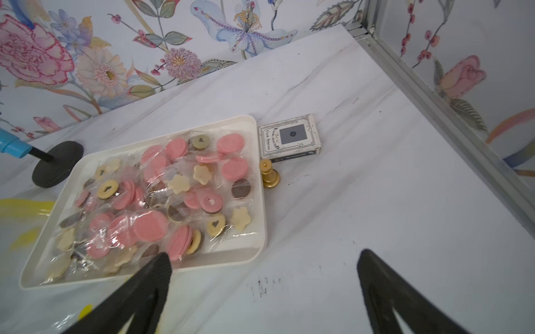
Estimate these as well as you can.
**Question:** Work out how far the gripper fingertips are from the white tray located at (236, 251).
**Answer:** Looks like 6.4 inches.

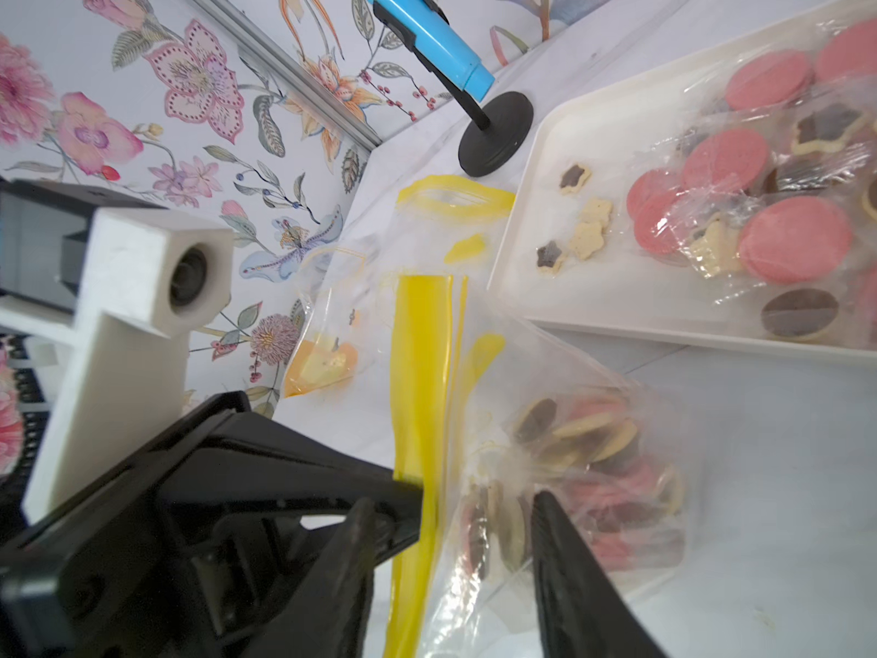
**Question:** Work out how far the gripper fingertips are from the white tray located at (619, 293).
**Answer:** Looks like 9.3 inches.

